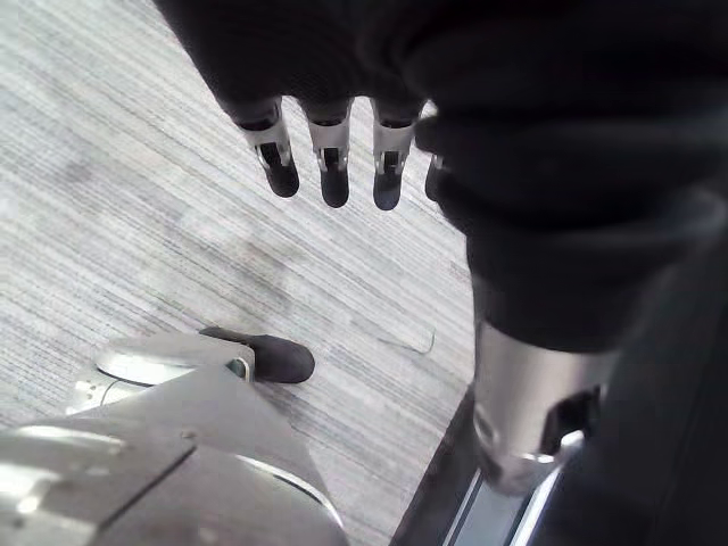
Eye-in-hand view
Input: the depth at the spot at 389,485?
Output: about 606 mm
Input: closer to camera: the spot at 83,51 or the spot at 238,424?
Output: the spot at 238,424
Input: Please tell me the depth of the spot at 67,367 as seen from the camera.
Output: about 517 mm
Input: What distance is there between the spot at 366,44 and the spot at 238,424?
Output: about 192 mm
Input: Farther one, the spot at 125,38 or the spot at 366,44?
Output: the spot at 125,38
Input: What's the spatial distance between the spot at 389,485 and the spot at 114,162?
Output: about 706 mm
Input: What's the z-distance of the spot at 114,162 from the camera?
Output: about 555 mm
